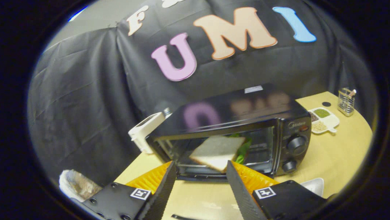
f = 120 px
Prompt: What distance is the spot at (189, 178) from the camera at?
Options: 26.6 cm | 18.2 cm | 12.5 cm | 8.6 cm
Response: 26.6 cm

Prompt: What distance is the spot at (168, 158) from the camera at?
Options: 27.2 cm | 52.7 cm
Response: 27.2 cm

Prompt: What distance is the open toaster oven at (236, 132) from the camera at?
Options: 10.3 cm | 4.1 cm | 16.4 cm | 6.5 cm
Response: 16.4 cm

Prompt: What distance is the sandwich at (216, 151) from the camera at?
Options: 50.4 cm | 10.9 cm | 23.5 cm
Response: 23.5 cm

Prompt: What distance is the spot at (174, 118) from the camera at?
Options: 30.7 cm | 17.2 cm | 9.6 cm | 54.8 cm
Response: 30.7 cm

